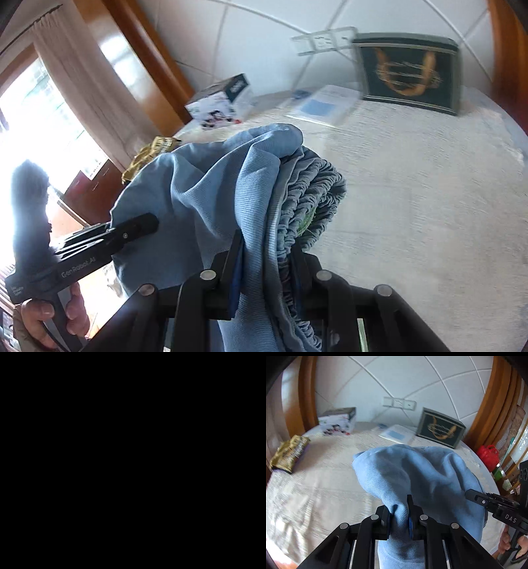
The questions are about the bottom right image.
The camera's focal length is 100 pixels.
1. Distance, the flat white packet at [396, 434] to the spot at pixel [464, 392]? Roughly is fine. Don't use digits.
Seven hundred twenty-three millimetres
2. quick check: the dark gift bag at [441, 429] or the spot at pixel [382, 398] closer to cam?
The dark gift bag at [441, 429]
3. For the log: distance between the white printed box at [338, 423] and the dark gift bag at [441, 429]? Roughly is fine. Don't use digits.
Five hundred eighty-one millimetres
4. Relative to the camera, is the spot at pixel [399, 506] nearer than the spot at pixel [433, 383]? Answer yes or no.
Yes
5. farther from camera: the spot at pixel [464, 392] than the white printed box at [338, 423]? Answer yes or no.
Yes
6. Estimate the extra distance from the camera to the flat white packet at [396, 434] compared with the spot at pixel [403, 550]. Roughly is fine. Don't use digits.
Four hundred eighty-four millimetres
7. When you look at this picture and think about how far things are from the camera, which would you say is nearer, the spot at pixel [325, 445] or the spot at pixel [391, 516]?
The spot at pixel [391, 516]
